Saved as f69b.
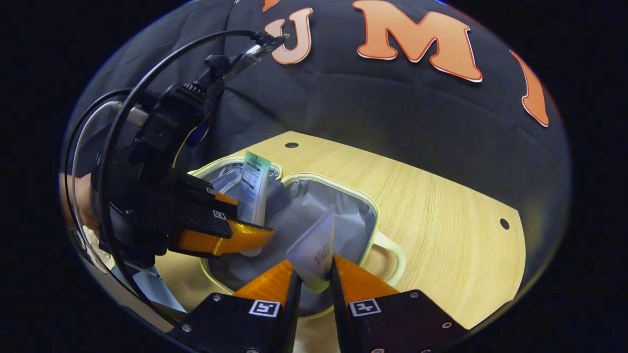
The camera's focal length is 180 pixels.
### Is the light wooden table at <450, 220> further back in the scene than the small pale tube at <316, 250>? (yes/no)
Yes

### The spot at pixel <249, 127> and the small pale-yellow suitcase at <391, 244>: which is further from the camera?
The spot at pixel <249, 127> is further away.

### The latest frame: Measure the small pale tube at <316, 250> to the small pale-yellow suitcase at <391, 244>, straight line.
It comes to 21.8cm.

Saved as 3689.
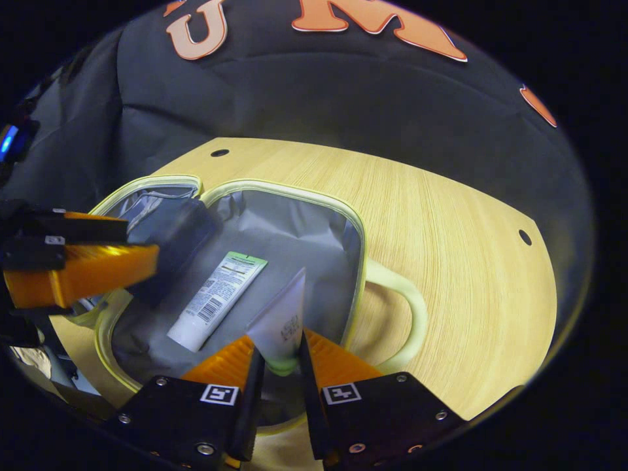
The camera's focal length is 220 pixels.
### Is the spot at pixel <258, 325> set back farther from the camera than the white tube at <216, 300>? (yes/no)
No

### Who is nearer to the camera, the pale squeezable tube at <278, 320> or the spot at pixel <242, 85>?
The closer one is the pale squeezable tube at <278, 320>.

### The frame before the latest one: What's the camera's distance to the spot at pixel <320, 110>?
Roughly 61.2cm.

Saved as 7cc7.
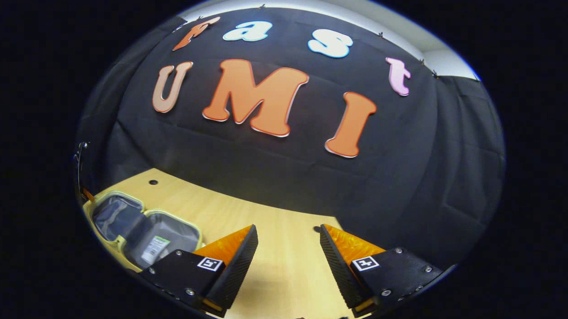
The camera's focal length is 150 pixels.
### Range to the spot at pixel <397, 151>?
Roughly 55.2cm from the viewpoint.

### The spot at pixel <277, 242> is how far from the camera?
Looks like 43.8cm.

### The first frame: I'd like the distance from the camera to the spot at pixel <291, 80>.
Its depth is about 57.7cm.

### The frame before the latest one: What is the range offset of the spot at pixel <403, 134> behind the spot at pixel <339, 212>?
The gap is 14.9cm.

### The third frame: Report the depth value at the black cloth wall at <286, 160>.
The depth is 56.8cm.

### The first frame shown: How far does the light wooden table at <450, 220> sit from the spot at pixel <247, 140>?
I get 94.8cm.

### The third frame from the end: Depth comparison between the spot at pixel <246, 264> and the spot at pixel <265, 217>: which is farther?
The spot at pixel <265, 217>, I'd say.

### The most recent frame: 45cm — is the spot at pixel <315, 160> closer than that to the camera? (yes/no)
No

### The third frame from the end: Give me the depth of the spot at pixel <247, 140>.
85.4cm, roughly.

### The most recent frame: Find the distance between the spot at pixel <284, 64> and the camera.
About 44.7cm.

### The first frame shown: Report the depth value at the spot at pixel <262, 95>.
70.7cm, roughly.

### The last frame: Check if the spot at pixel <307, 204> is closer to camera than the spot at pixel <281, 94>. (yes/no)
No

